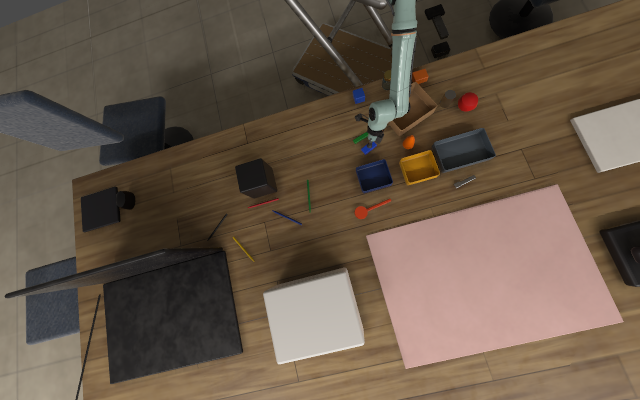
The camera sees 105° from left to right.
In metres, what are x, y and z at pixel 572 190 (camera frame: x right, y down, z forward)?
(1.045, -0.039, 1.019)

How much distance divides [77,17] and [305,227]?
3.570 meters

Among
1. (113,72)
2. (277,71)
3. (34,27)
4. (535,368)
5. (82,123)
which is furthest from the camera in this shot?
(34,27)

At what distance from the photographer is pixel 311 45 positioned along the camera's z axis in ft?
6.520

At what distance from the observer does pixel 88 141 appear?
136.8 centimetres

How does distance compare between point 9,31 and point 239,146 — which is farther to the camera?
point 9,31

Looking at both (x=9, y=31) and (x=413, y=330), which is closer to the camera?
(x=413, y=330)

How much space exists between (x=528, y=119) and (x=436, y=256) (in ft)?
2.421

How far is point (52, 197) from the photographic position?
226.5cm

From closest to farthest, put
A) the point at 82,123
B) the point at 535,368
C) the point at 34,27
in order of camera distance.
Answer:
the point at 535,368 → the point at 82,123 → the point at 34,27

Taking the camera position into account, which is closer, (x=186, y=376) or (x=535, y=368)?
(x=535, y=368)

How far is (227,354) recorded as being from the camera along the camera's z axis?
3.555 feet

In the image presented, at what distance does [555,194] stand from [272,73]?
2.100 metres

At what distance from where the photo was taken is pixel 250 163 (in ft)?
3.554

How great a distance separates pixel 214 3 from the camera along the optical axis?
7.831ft

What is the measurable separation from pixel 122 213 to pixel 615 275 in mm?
2222

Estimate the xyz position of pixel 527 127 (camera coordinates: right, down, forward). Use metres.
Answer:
(0.916, -0.320, 1.088)

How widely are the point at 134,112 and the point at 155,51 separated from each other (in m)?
1.097

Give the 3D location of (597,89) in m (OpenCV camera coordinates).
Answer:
(1.209, -0.482, 1.073)

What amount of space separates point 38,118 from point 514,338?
223.4cm

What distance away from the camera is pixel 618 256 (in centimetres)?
92.7

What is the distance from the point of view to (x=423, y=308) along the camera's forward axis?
1015mm

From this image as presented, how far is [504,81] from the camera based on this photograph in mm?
1137
